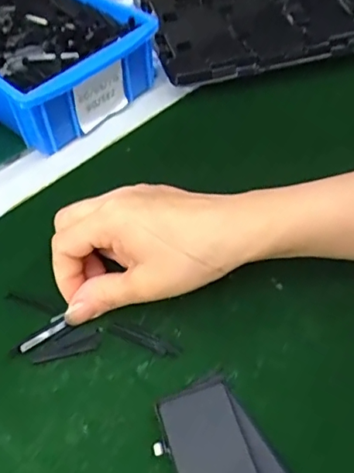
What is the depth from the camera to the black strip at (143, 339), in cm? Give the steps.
Edges: (109, 324), (178, 355)
Actual size across the view ≈ 4.4 cm
Apparent size = √((178 - 109)² + (355 - 324)²) = 76 px
Focal length ≈ 520 px
Depth = focal length × actual size / apparent size = 520 × 4.4 / 76 = 30.1 cm
